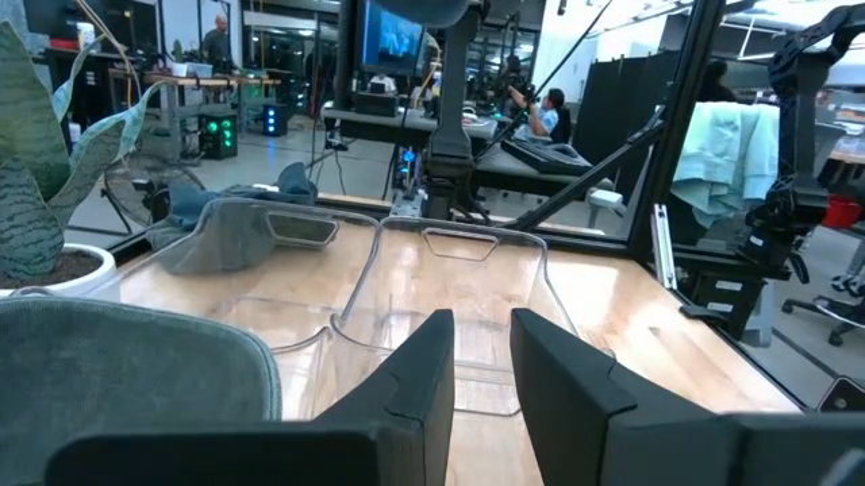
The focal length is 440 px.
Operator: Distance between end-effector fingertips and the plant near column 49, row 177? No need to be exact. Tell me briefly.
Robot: About 0.34 m straight-line.
